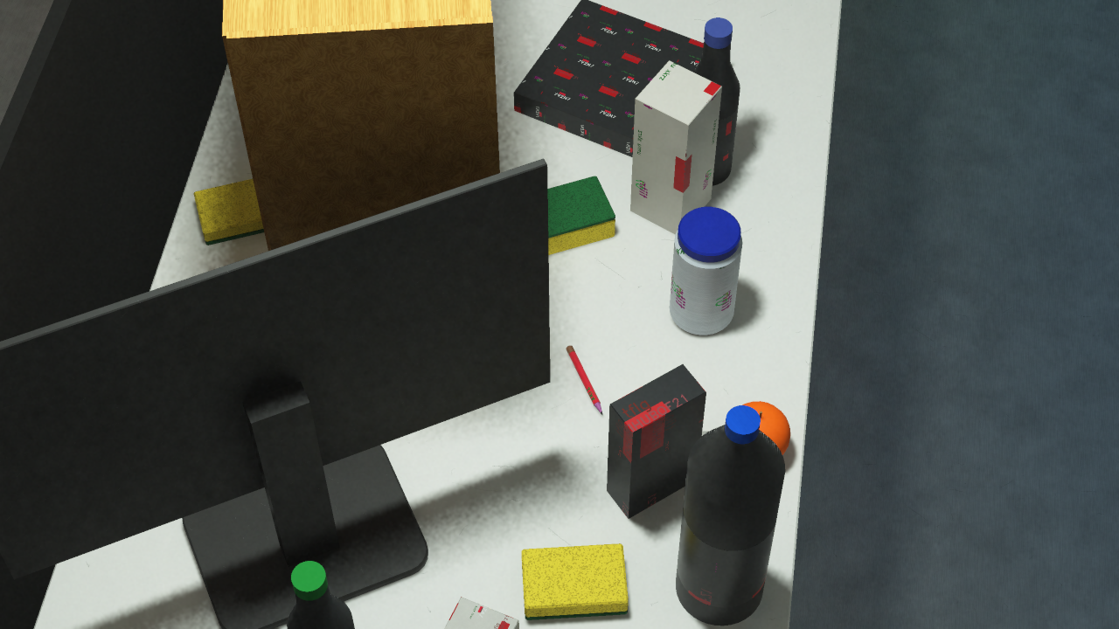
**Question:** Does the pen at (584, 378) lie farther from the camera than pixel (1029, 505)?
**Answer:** No.

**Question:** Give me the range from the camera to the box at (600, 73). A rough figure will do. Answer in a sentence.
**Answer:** The box at (600, 73) sits about 7 feet away.

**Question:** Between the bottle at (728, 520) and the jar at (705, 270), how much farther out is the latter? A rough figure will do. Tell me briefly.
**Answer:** Looks like 1 foot.

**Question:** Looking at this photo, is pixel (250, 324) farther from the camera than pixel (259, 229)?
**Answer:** No.

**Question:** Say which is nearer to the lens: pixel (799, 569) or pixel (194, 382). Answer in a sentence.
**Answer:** Pixel (194, 382) sits closer.

